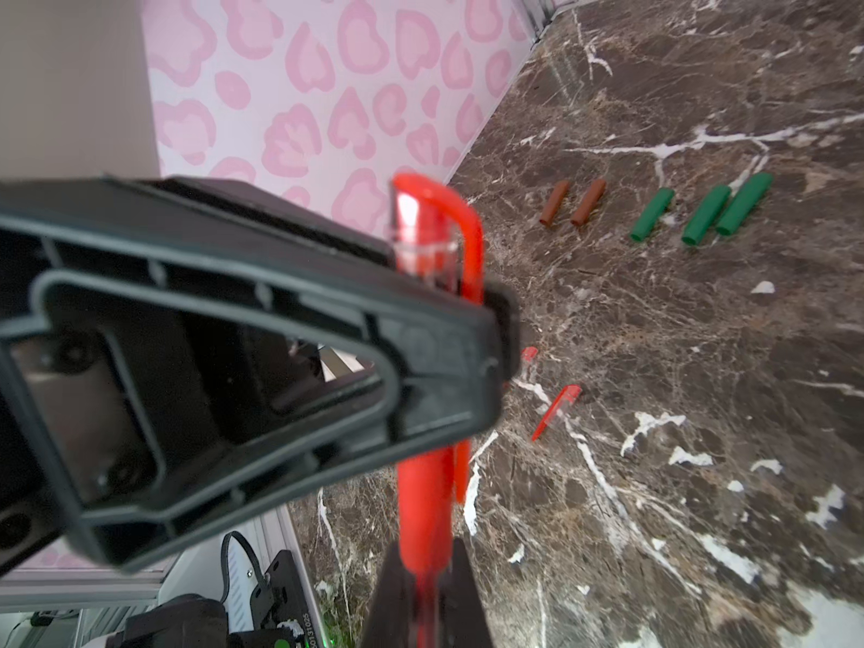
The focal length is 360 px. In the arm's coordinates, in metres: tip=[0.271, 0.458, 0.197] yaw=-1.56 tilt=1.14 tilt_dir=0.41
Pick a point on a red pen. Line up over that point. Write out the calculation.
Red pen: pixel (422, 505)
Where the gripper would land: (417, 532)
Error right in the image ≈ 0.020 m
Error up in the image ≈ 0.004 m
Image right, in the arm's axes = (cos(yaw), sin(yaw)) = (cos(-1.56), sin(-1.56)) = (0.011, -1.000)
Image up, in the arm's axes = (-sin(yaw), cos(yaw)) = (1.000, 0.011)
Move = error right × image right + error up × image up = 0.020 × (0.011, -1.000) + 0.004 × (1.000, 0.011) = (0.004, -0.020) m
Goal = tip + move = (0.271, 0.458) + (0.004, -0.020) = (0.275, 0.438) m
Length of the move = √(0.004² + (-0.020)²) = 0.02040 m
Lined up to begin with (within 0.02 m)? 0.02040 ≥ 0.02, so no
